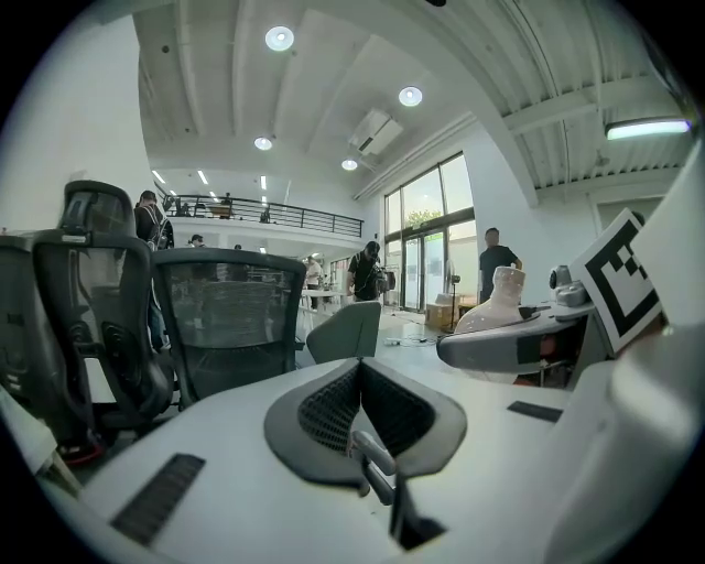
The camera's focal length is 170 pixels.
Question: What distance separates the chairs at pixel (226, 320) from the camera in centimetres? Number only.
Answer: 43

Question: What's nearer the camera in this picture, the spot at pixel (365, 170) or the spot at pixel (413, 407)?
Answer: spot at pixel (413, 407)

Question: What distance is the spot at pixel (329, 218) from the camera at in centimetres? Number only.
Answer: 538

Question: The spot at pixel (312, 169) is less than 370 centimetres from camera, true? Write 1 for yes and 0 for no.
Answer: 0

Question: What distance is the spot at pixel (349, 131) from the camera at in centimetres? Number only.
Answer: 365

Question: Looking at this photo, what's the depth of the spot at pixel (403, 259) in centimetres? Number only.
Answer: 484

